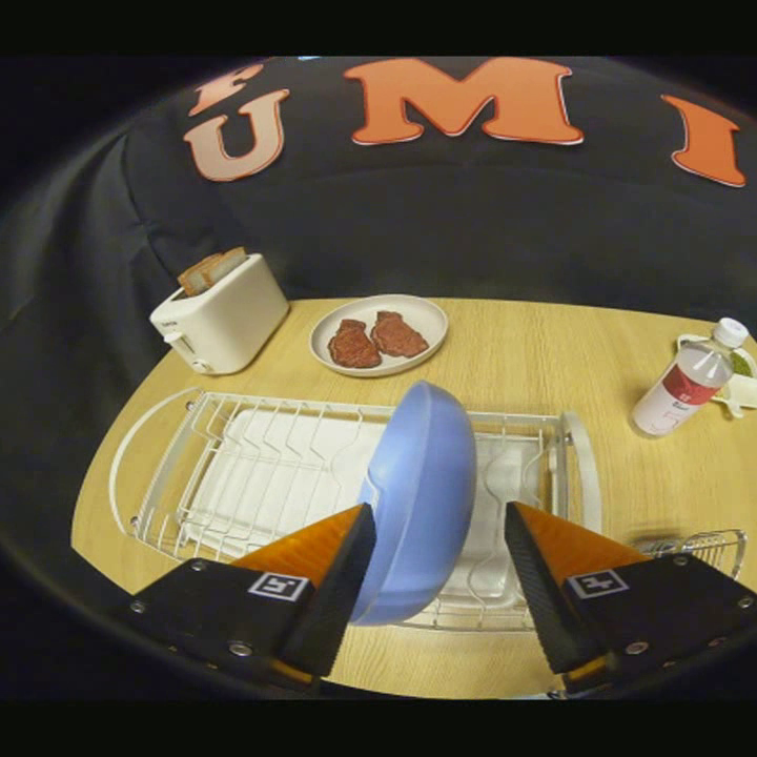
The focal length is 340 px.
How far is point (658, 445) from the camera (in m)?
0.329
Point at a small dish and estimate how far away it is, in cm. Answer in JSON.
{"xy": [423, 313], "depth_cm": 48.0}
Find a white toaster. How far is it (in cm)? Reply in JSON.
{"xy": [217, 324], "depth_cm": 37.4}
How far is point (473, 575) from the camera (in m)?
0.250
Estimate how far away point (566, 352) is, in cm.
43.2
